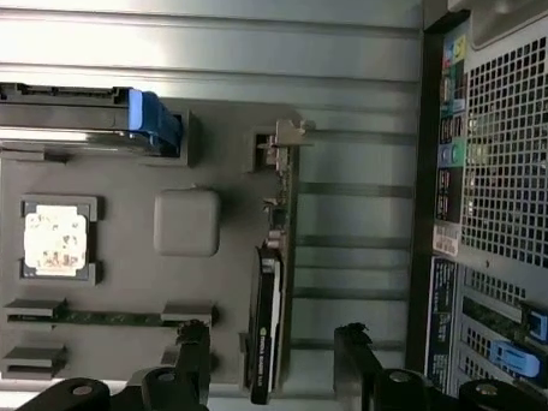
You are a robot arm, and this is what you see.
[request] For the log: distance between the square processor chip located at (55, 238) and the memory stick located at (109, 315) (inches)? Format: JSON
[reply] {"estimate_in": 2.6}
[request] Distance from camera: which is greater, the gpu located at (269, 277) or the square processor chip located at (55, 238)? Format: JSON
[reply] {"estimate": "square processor chip"}
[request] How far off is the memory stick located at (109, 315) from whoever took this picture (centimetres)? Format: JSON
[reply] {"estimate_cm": 33.4}
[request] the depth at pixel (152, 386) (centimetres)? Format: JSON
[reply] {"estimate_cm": 10.1}
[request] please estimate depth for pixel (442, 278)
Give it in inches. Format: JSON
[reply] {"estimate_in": 13.8}
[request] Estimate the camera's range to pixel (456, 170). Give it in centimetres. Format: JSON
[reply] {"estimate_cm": 31.8}
